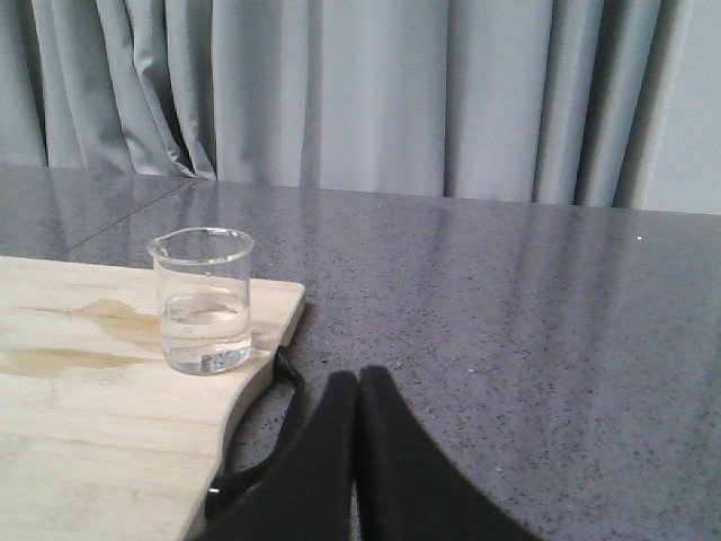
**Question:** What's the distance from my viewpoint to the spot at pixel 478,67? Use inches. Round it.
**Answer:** 26 in, roughly.

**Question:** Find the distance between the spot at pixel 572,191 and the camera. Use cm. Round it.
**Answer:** 70 cm.

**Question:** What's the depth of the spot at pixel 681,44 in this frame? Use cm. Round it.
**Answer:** The spot at pixel 681,44 sits about 62 cm away.

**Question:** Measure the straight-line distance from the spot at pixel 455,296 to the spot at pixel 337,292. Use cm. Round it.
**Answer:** It comes to 9 cm.

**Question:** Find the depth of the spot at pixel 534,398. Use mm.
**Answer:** Maybe 298 mm.

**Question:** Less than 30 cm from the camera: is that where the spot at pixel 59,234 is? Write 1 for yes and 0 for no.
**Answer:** 0

